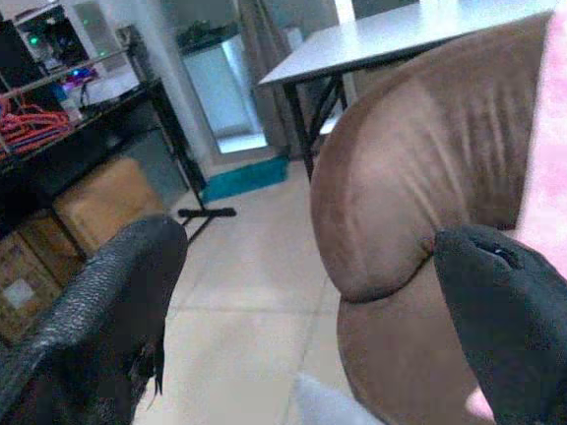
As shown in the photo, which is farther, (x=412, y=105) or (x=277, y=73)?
(x=277, y=73)

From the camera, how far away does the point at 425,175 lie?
2.505 feet

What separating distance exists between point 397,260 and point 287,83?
1.876ft

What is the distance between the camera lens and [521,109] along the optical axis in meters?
0.736

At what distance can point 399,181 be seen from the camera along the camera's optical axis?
29.05 inches

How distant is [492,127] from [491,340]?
30.90 inches

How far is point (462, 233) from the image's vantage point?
0.095 m

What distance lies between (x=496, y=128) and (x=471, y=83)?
0.098 metres

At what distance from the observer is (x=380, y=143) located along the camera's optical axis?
738 millimetres

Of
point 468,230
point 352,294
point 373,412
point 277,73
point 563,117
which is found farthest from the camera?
point 277,73

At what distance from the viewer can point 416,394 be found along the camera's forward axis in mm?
587

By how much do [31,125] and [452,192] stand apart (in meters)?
1.284

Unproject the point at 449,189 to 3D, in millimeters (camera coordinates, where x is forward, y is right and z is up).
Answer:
(783, 322, 45)

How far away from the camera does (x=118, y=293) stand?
0.066 meters

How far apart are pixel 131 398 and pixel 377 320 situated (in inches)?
27.30

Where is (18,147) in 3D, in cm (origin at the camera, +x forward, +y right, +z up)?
(130.5, -87.5, 21.6)

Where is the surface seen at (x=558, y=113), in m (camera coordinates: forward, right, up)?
(0.325, 0.222, 0.080)

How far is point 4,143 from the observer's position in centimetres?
123.5

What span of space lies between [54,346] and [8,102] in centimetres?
149.2

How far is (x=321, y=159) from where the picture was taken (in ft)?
2.473

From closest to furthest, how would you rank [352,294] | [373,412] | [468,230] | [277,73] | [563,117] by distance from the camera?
[468,230], [563,117], [373,412], [352,294], [277,73]

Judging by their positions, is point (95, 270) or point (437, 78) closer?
point (95, 270)

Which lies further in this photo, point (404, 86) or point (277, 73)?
point (277, 73)
